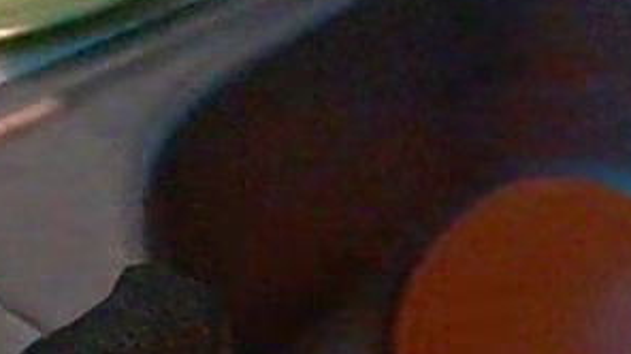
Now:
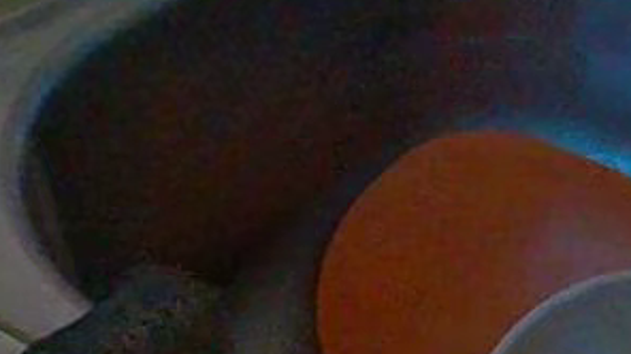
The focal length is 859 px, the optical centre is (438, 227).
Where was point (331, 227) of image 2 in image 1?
[406, 270]
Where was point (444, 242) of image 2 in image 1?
[520, 291]
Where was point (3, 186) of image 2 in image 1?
[122, 235]
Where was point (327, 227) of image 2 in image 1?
[402, 270]
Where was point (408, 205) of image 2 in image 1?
[483, 251]
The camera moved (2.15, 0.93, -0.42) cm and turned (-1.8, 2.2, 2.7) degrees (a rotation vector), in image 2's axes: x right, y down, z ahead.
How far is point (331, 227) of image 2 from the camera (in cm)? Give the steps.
Match in image 1: (406, 270)
Lens distortion: small
Corrected for the turn = (406, 270) rotated by (1.8, -2.2, -2.7) degrees = (374, 245)
Parallax in x = 374 - 331 = 43 px
Pixels from centre = 374 - 438 = -64 px
Depth = (focal length × move right - pixels from centre × move ahead) / parallax = (859 × 2.15 - (-64) × (-0.42)) / 43 = (1846.85 - 26.88) / 43 = 1819.97 / 43 = 42.3 cm
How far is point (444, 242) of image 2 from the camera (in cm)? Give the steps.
Match in image 1: (520, 291)
Lens distortion: small
Corrected for the turn = (520, 291) rotated by (1.8, -2.2, -2.7) degrees = (489, 261)
Parallax in x = 489 - 444 = 45 px
Pixels from centre = 489 - 438 = 51 px
Depth = (focal length × move right - pixels from centre × move ahead) / parallax = (859 × 2.15 - 51 × (-0.42)) / 45 = (1846.85 - (-21.42)) / 45 = 1868.27 / 45 = 41.5 cm
